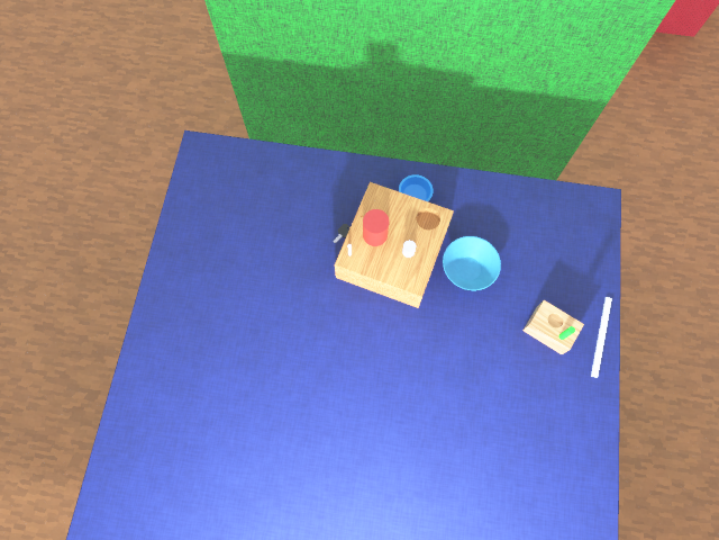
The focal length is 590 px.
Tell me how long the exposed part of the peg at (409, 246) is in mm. 27
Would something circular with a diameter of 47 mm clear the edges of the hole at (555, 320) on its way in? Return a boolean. False
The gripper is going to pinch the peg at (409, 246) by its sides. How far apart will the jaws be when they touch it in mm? 23
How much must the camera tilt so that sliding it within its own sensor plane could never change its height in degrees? 19
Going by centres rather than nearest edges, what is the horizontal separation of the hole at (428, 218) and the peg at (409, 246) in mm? 78
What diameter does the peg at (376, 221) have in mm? 48
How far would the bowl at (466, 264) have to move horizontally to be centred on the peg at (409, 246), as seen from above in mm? 126
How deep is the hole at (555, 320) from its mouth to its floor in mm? 7
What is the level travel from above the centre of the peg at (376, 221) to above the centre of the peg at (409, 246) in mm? 72
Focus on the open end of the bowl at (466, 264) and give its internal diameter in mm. 109
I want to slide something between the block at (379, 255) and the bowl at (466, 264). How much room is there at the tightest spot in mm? 11
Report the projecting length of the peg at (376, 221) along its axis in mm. 64
